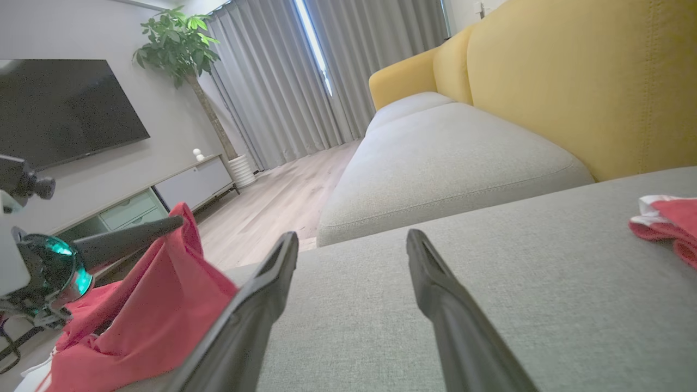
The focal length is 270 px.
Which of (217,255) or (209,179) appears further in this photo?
(209,179)

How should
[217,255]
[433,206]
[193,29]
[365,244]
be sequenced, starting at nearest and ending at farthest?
[365,244] < [433,206] < [217,255] < [193,29]

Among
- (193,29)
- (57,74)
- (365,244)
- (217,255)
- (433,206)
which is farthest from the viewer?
(193,29)

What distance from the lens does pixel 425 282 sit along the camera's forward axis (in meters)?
0.085

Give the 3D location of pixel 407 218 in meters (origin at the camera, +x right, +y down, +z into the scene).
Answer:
(0.119, 0.002, 0.542)

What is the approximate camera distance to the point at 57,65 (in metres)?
1.840

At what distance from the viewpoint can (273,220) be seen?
1793 millimetres

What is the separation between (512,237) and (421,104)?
1.625m

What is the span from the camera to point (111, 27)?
7.691ft

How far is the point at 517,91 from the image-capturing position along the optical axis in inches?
29.68

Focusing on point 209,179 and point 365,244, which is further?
point 209,179

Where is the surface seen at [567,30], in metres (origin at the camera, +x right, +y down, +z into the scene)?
(0.401, -0.343, 0.471)

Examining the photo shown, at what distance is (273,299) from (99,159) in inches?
110.35

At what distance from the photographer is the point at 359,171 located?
787 mm

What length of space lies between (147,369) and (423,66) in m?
2.650

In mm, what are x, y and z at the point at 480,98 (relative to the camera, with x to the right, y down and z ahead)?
(574, -520, 1160)

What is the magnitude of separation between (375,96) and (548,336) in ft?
8.733

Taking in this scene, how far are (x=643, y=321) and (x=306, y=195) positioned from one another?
1.955 metres

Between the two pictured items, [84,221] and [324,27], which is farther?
[324,27]

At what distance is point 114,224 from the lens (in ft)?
5.788

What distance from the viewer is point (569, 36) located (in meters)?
0.465

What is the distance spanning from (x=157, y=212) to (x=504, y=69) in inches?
92.63

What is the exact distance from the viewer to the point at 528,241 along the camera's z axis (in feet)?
0.913
